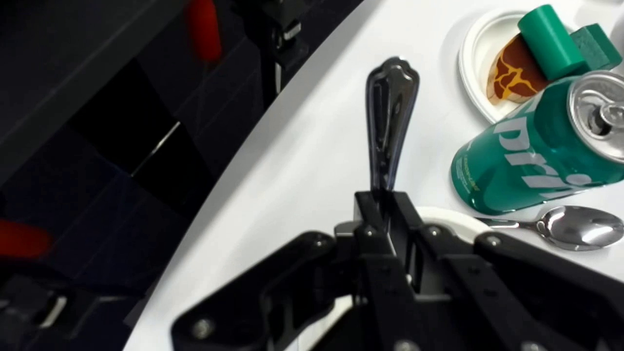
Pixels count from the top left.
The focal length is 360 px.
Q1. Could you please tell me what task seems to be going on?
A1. The robot seems to be picking up or moving a piece of metal cutlery at a white table.

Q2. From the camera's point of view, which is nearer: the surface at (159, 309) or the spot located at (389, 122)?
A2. The spot located at (389, 122)

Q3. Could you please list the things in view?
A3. In view are a black gripper, a shiny metal utensil handle, a green soda can, a spoon, white dishes, green blocks, a brown patterned object and a white table, with red objects in the dark background.

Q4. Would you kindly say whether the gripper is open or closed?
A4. The gripper is closed around something.

